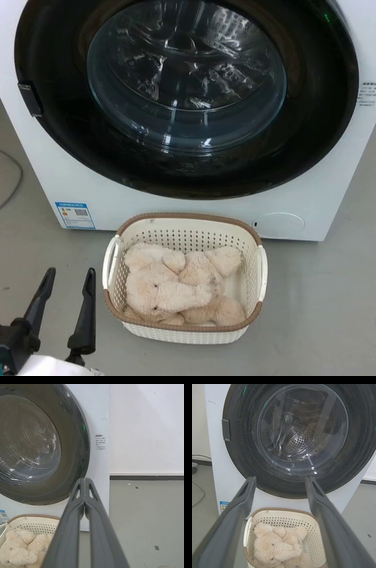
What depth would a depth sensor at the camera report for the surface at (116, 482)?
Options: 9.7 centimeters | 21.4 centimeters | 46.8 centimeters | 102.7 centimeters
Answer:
102.7 centimeters
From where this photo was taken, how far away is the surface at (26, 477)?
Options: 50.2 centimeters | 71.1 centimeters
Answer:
50.2 centimeters
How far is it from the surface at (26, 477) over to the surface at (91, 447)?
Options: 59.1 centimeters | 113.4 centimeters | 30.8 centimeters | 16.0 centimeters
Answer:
30.8 centimeters
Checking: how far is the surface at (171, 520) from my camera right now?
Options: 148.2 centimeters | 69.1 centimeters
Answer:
69.1 centimeters
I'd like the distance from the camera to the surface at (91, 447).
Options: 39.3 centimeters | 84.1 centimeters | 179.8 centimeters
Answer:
39.3 centimeters
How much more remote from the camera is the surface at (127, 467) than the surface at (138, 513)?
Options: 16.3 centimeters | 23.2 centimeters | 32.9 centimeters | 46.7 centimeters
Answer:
23.2 centimeters
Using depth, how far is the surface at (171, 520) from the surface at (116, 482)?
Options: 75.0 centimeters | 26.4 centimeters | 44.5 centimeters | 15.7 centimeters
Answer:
44.5 centimeters
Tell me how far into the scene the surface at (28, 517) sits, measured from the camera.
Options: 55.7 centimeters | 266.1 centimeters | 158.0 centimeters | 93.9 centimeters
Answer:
55.7 centimeters
